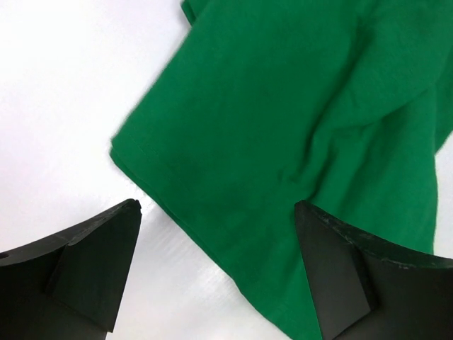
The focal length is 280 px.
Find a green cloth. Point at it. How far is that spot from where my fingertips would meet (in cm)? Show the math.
Where the fingertips would meet: at (217, 204), depth ≈ 14.9 cm
Green cloth: at (287, 102), depth ≈ 19.0 cm
Forward = object depth − fingertip depth = 19.0 − 14.9 = 4.1 cm
Right of the fingertips ≈ 4.6 cm
Down from the fingertips ≈ -6.5 cm
Distance = √(forward² + right² + down²) = √(4.1² + 4.6² + (-6.5)²) = 9.0 cm
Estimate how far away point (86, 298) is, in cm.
9.4
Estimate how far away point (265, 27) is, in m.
0.18
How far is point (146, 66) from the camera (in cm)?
18.9
